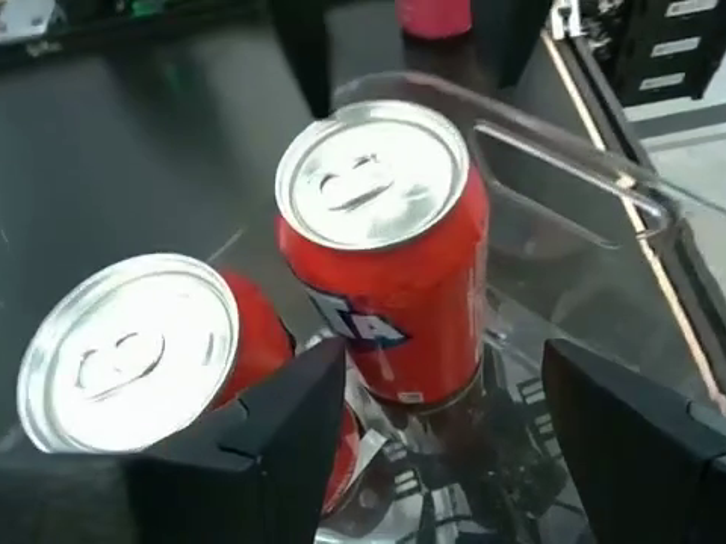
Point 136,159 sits 35.3 cm from the camera.
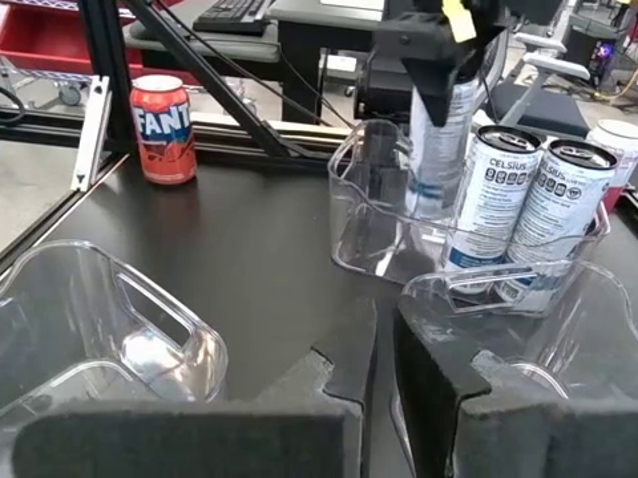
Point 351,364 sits 6.9 cm from the camera.
